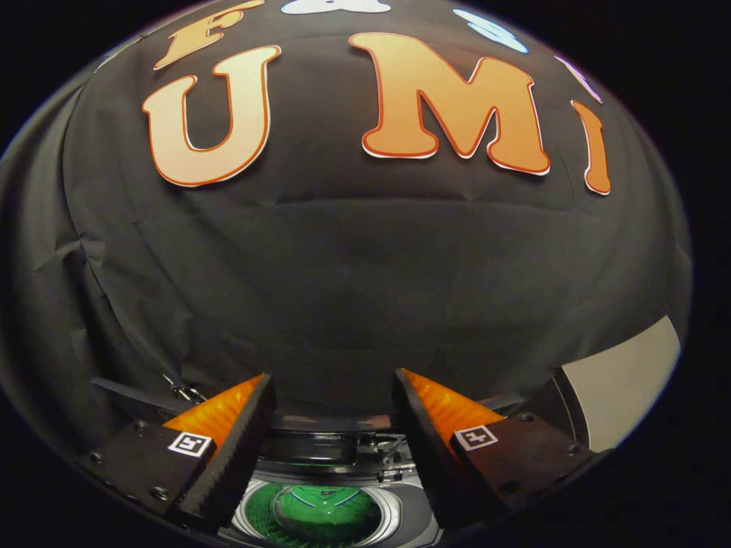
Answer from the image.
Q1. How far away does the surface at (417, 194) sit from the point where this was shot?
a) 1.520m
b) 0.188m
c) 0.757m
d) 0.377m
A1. d) 0.377m

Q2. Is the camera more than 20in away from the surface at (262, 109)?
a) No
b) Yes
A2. a) No

